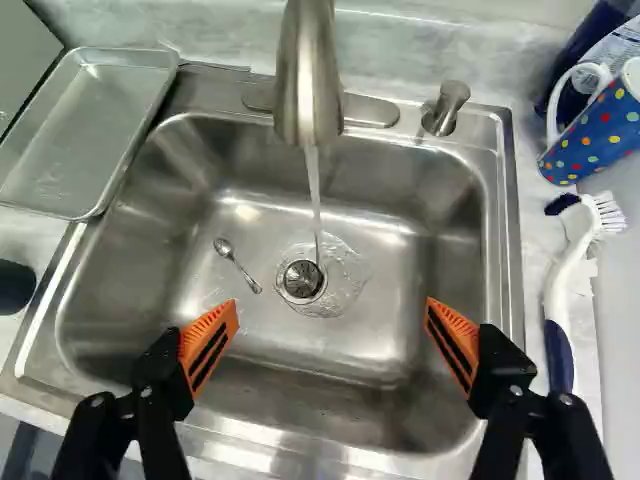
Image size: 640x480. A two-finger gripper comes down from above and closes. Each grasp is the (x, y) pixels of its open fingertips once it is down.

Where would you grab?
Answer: [[427, 99], [466, 116]]

